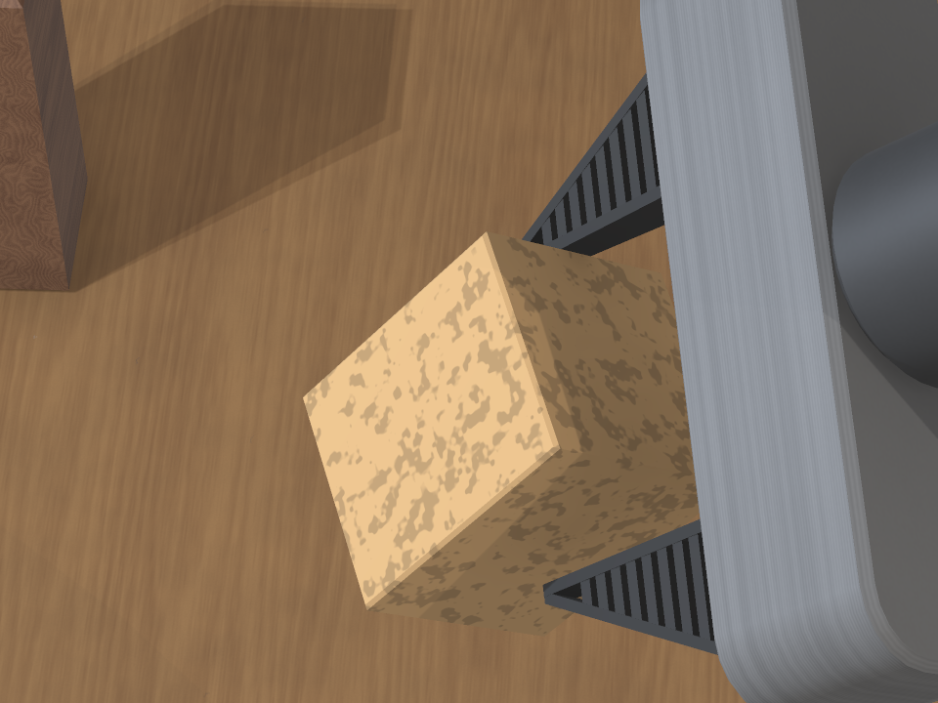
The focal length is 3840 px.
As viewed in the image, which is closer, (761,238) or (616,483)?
(761,238)

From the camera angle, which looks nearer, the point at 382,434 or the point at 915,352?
the point at 915,352

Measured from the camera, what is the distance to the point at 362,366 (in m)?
0.785

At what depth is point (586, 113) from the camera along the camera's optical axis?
6.836ft

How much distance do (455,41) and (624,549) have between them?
4.450 feet

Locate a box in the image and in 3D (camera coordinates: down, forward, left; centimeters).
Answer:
(507, 434), at (1.6, 74.9, -0.8)

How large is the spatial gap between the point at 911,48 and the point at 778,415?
0.083 m

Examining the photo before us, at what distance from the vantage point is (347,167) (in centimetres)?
206.3

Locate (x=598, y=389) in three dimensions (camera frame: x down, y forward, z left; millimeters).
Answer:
(7, 758, -26)

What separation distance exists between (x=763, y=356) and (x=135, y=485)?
1244 mm

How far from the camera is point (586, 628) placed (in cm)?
186.3

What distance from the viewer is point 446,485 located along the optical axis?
76.0 centimetres

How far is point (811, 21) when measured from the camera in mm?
717

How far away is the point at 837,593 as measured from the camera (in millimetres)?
682

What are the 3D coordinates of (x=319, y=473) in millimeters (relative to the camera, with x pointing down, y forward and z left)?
(61, 1929, 75)

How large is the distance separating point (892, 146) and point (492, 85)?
1.406 metres

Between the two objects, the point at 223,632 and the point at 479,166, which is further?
the point at 479,166

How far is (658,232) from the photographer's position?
6.650ft
